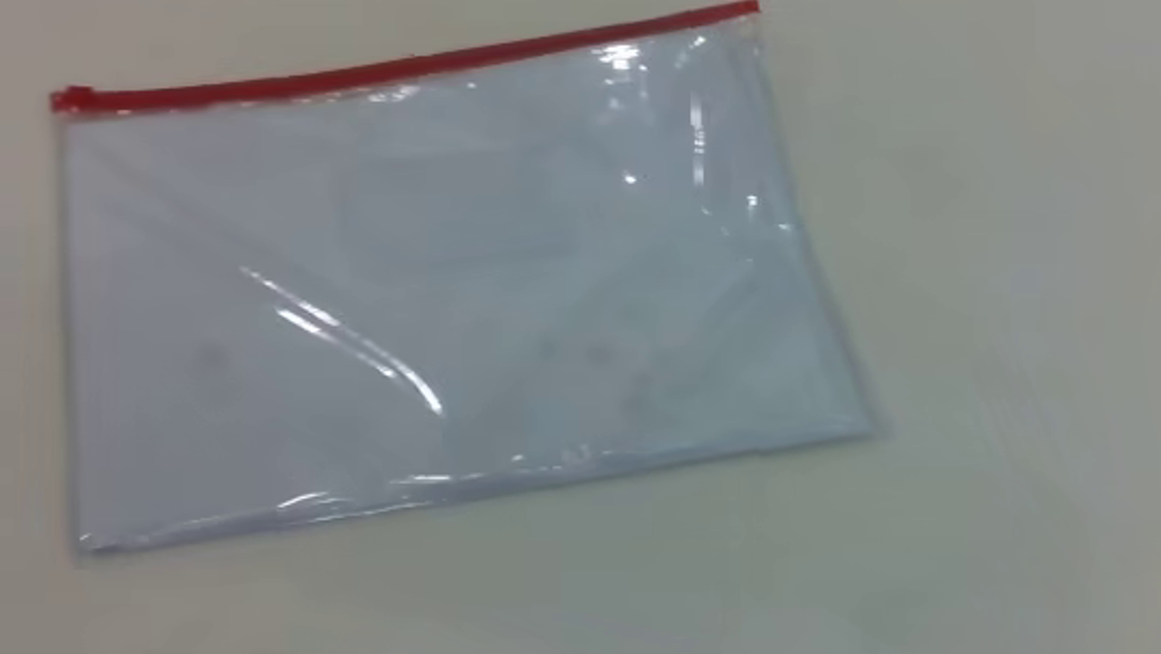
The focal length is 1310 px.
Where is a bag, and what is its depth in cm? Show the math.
Location: (434, 307)
Edge pixels: (68, 323), (802, 229)
Size in pixels = √((802 - 68)² + (323 - 229)²) = 740 px
Actual size ≈ 31.2 cm
Distance from the camera = focal length · actual size / size in pixels = 1310 · 31.2 / 740 = 55.2 cm
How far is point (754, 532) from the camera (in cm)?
51.9
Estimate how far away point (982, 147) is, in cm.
63.3
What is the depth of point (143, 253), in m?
0.555
